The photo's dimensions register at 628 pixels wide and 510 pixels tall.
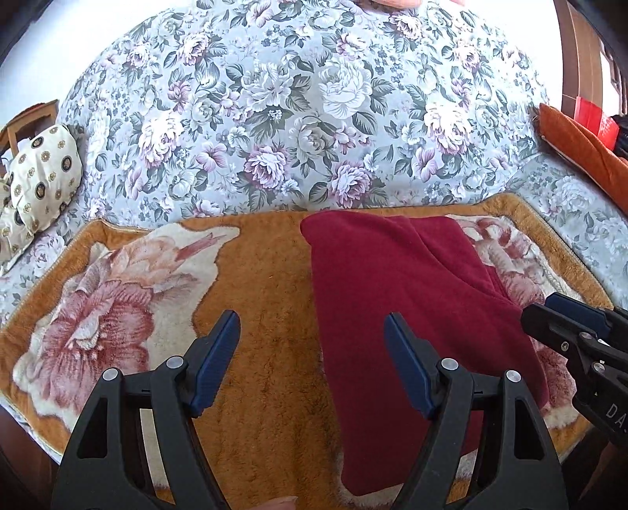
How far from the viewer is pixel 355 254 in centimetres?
21.3

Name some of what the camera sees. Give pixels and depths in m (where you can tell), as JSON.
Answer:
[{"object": "cream patterned cushion", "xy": [39, 173]}, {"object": "orange cushion", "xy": [585, 157]}, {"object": "orange plush blanket", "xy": [267, 298], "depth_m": 0.269}, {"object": "dark red fleece garment", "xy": [397, 298], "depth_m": 0.174}, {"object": "grey floral cover", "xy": [306, 118], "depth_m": 0.387}]

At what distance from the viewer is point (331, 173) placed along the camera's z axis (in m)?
0.414

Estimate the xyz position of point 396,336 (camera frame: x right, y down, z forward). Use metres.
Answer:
(0.039, 0.037, 0.102)

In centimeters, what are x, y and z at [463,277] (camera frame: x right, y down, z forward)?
(13.4, 1.8, 18.2)

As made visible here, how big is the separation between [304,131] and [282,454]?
45.3cm

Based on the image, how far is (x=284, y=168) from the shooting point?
40.9 cm

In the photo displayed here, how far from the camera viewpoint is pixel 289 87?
0.374 m

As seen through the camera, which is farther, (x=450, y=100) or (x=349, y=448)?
(x=450, y=100)

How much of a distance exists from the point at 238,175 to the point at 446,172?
40.2cm

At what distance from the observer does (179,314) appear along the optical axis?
0.828ft

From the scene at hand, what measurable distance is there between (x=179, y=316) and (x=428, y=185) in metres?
0.473

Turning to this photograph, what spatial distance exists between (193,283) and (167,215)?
0.795 ft

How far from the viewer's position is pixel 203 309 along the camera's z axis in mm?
259

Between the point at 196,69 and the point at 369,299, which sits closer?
the point at 369,299

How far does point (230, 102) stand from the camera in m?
0.382

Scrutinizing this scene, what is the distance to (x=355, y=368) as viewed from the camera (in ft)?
0.478

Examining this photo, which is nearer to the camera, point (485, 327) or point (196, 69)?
point (485, 327)
